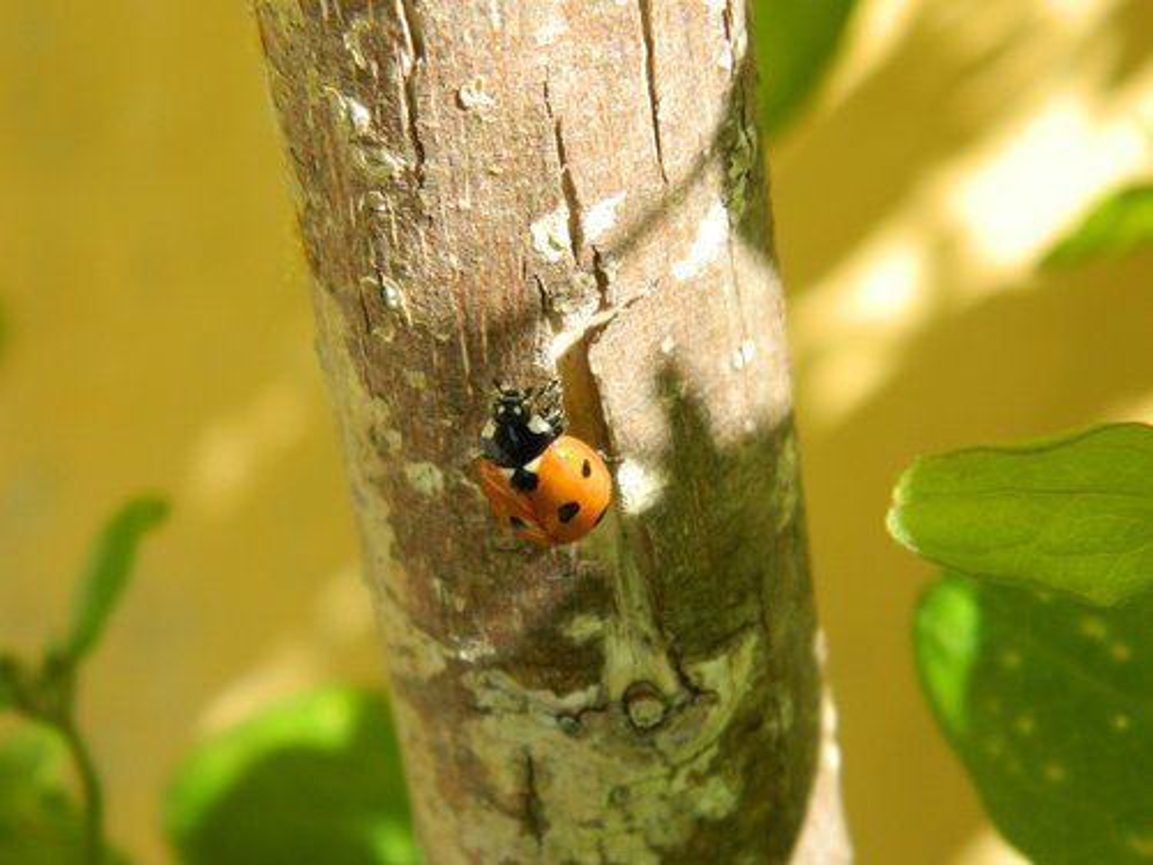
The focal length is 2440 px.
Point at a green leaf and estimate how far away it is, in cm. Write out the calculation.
Location: (107, 575)
Edge pixels: (65, 663), (148, 497)
Apparent span = sqrt((148 - 65)^2 + (663 - 497)^2) = 186 px
Actual span: about 1.0 cm
Distance from the camera = focal length * actual span / apparent span = 2440 * 1.0 / 186 = 13.1 cm
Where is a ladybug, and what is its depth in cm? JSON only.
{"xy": [540, 469], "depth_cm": 9.4}
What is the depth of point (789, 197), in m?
0.159
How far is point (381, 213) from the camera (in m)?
0.089
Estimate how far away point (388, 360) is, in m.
0.092
